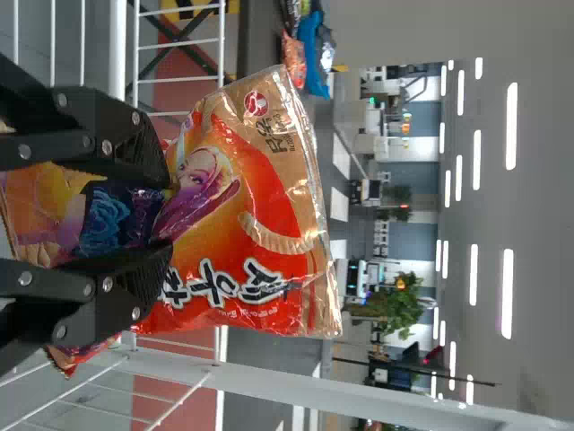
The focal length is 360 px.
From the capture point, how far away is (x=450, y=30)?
170.6 cm

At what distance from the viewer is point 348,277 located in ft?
16.121

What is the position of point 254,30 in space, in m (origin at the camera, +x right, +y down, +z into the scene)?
(-0.105, -0.524, 1.002)

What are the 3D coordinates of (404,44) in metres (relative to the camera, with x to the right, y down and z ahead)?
(0.603, -0.896, 1.859)

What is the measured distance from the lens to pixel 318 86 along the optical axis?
149.1 cm

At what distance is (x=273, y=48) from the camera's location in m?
1.133

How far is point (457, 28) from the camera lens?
168.6 centimetres

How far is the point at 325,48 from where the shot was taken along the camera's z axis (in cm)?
148.2

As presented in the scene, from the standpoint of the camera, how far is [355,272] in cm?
487.0

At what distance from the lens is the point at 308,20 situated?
1329 millimetres

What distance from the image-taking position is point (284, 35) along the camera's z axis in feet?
3.786

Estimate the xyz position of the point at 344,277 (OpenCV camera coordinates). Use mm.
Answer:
(744, 881, 4898)
